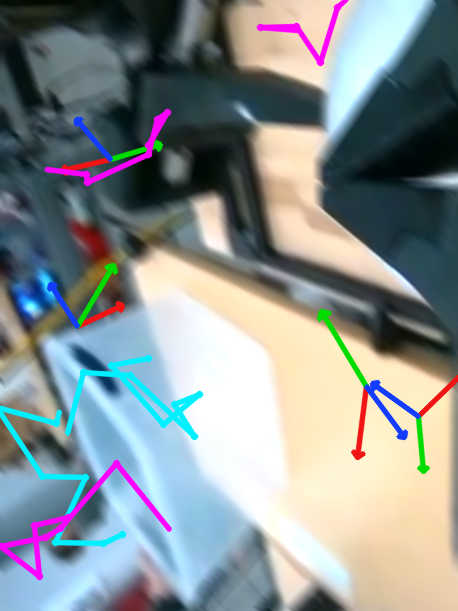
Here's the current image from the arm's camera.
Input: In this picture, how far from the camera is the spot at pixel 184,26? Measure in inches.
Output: 7.8 in
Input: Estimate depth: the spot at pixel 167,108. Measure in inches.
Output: 7.7 in
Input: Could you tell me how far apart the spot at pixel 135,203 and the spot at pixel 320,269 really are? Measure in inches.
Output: 20.1 in
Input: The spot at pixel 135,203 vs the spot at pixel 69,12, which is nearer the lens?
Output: The spot at pixel 69,12
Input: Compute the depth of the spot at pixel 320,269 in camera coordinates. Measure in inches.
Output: 27.8 in
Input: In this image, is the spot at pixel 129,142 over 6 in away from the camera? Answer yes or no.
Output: Yes
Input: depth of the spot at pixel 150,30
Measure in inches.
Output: 7.8 in
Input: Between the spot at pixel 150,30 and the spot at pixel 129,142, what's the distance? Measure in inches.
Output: 1.7 in
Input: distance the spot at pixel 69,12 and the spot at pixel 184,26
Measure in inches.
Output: 1.7 in
